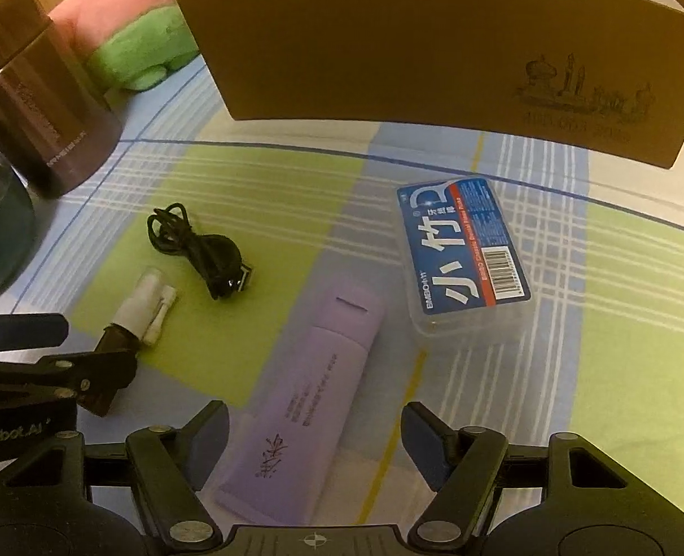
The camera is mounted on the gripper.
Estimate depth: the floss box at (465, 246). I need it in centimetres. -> 18.3 cm.
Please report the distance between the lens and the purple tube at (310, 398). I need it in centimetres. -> 16.4 cm.
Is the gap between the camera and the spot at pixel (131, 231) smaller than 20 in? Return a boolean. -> True
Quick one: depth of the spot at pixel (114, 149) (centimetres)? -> 33.9 cm.
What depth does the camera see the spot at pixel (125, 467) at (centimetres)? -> 7.7 cm.
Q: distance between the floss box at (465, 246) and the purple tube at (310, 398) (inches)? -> 3.7 in.
